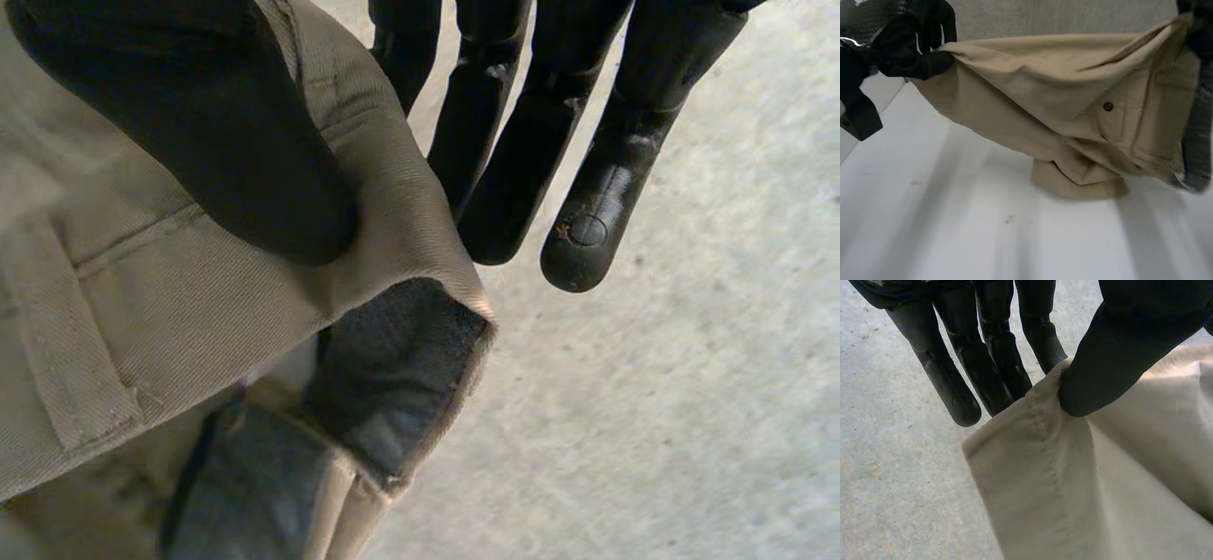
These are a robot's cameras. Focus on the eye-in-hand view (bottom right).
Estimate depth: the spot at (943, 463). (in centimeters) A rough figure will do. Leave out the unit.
69
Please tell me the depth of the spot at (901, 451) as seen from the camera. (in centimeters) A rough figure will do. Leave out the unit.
65
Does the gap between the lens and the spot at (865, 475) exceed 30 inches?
No
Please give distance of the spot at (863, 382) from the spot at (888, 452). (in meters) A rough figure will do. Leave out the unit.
0.21
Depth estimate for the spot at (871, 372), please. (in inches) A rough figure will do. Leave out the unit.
25
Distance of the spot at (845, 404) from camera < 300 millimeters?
No
